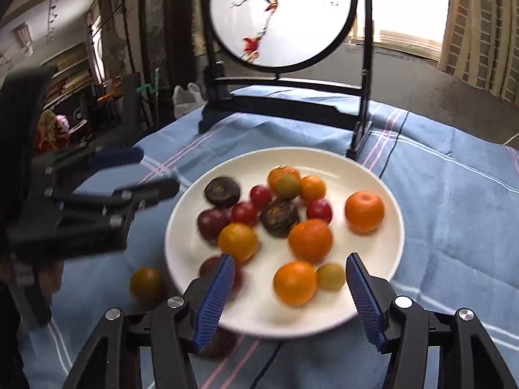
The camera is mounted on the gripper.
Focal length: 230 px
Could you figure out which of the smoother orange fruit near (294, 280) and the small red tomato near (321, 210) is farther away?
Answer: The small red tomato.
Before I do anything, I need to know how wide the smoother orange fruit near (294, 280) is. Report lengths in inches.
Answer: 1.4 inches.
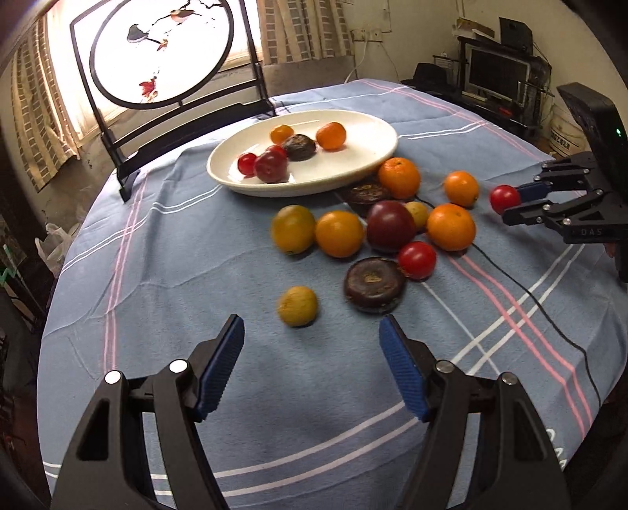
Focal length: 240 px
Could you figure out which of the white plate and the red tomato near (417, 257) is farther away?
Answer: The white plate.
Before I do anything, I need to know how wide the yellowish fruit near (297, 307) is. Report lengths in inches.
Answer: 1.0 inches.
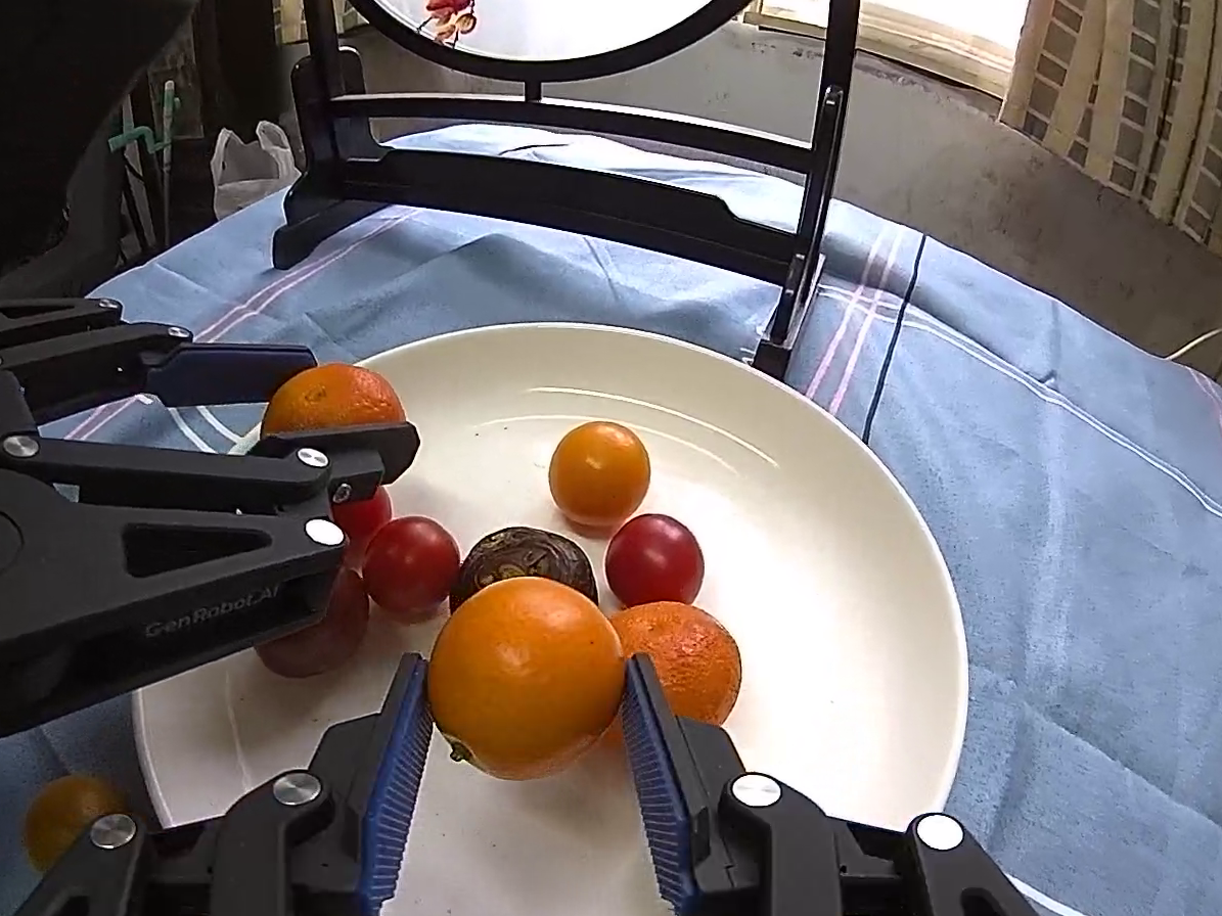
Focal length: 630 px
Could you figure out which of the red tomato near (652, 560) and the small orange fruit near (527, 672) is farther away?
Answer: The red tomato.
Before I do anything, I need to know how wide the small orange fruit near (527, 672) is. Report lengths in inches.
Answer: 1.4 inches.
